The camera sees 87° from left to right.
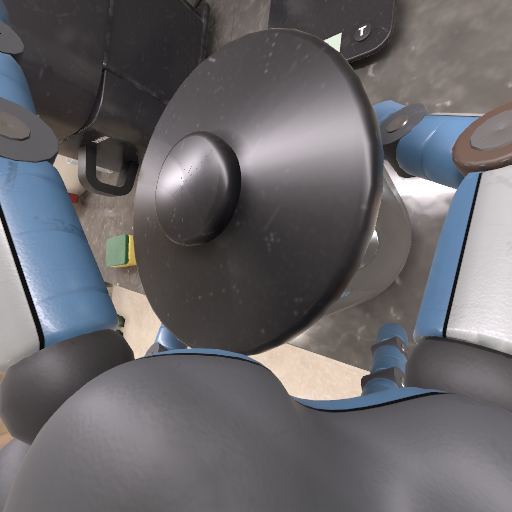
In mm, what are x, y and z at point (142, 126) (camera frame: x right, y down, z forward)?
(-168, -192, 399)

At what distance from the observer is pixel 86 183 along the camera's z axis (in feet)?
1.505

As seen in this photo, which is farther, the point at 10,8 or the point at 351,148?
the point at 10,8

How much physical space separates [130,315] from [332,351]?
240.5 cm

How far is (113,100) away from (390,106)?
1.250 feet

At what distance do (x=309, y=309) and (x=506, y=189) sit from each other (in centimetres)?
5.8

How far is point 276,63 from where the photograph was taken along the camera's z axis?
10.6cm

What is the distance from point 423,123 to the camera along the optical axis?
9.1 centimetres

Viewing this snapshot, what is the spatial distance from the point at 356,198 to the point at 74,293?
78mm

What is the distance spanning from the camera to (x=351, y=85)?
0.087 meters

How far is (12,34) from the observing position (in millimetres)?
84

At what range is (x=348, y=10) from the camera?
304 mm

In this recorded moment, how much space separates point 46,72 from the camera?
0.315 m

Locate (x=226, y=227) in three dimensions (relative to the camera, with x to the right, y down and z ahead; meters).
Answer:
(-0.012, -0.012, 0.112)

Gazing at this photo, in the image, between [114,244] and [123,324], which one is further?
[123,324]

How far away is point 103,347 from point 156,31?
0.510 metres

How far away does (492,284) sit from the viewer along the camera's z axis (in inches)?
1.98

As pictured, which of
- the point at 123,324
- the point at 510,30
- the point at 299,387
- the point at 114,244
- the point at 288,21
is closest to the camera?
the point at 510,30

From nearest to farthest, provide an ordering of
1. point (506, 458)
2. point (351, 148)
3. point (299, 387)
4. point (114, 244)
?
point (506, 458)
point (351, 148)
point (114, 244)
point (299, 387)

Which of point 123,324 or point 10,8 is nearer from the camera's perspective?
point 10,8

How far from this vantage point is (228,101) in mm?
120

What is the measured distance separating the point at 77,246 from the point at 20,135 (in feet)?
0.105

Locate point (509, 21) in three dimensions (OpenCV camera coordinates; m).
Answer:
(0.216, -0.200, 0.230)
